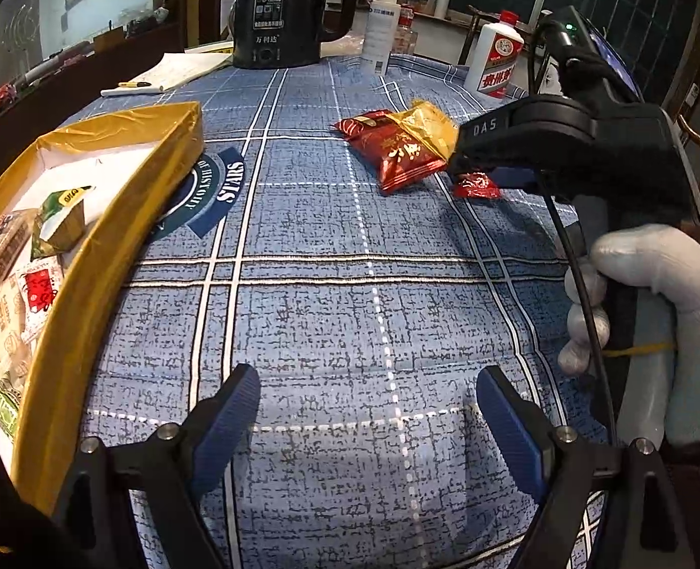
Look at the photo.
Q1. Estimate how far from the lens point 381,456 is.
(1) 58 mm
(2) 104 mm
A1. 2

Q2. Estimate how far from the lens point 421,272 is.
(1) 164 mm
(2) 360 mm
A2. 1

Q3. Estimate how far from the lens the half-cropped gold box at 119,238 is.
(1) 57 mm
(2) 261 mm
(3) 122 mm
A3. 3

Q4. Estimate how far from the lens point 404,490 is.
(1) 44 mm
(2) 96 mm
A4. 2

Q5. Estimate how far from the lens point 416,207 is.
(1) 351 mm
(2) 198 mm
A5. 2

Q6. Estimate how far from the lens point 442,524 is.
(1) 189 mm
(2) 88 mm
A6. 2

